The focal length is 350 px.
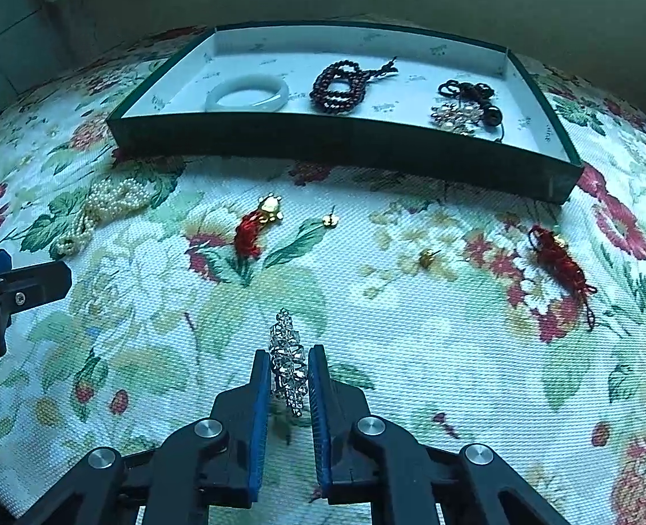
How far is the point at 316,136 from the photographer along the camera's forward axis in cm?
20.0

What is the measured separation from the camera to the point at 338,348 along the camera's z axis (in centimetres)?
14.7

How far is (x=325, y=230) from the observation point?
0.606ft

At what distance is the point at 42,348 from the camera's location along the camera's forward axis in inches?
5.61

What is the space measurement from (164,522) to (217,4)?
68.4 cm

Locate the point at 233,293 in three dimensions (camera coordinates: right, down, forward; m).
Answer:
(-0.043, 0.015, 0.164)

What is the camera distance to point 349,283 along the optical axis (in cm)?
16.6

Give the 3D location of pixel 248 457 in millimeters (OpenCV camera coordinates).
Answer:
(-16, 44, 70)

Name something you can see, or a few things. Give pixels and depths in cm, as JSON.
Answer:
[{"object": "floral tablecloth", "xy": [429, 347], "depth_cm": 14.6}, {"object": "gold charm", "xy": [254, 230], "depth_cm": 17.5}, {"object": "sparkling crystal brooch", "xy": [288, 370], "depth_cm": 12.2}]

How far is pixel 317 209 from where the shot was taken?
19.4 centimetres

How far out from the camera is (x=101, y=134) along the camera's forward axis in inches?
10.29

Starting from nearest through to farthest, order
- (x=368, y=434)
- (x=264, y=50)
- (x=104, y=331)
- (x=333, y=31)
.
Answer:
(x=368, y=434)
(x=104, y=331)
(x=333, y=31)
(x=264, y=50)

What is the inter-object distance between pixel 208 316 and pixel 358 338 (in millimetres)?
69

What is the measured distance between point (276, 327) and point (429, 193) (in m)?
0.12

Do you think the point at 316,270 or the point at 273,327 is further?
the point at 316,270

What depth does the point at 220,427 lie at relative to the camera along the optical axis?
7.5cm

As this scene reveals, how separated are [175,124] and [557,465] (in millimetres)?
285

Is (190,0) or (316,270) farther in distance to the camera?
(190,0)
